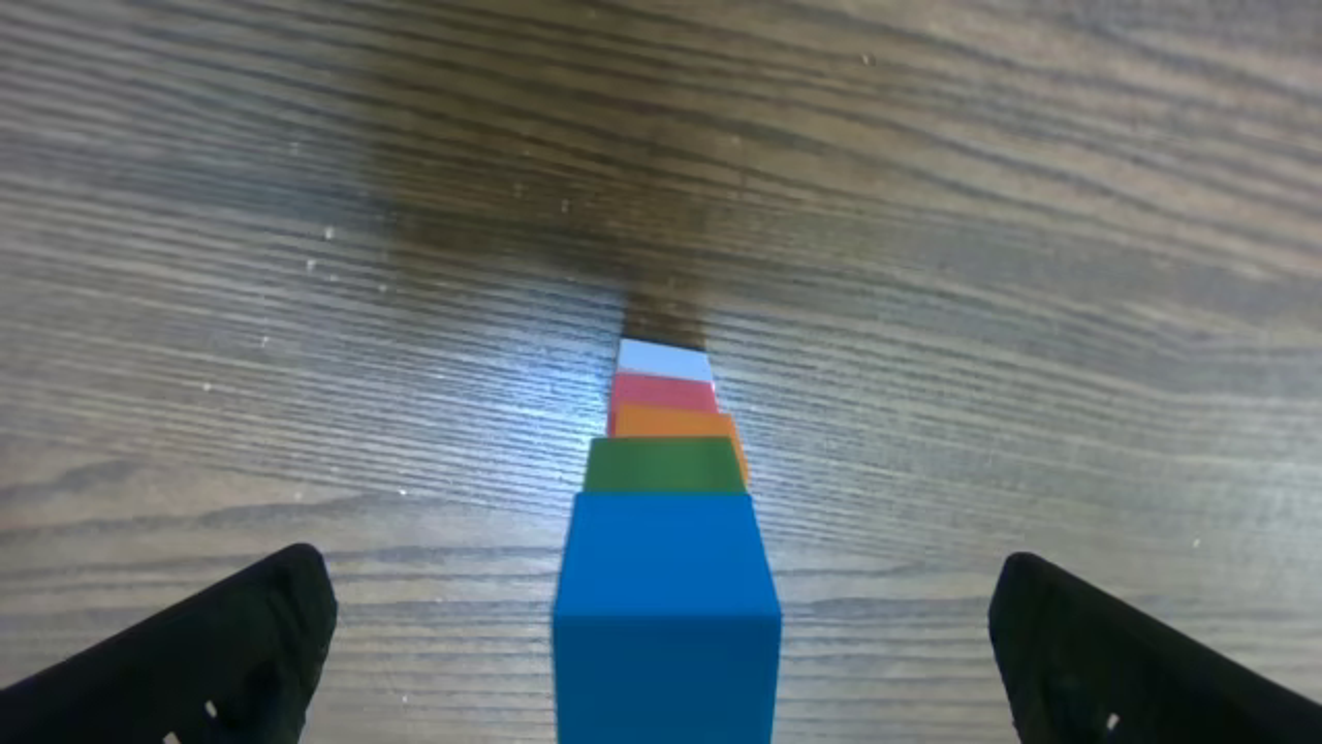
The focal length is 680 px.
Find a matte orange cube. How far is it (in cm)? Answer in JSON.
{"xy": [641, 420], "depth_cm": 13.9}
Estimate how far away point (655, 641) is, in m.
0.084
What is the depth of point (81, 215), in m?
0.184
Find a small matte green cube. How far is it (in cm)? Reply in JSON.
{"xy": [635, 466], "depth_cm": 11.8}
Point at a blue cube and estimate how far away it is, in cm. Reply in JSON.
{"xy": [668, 608], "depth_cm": 8.4}
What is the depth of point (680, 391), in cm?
16.2
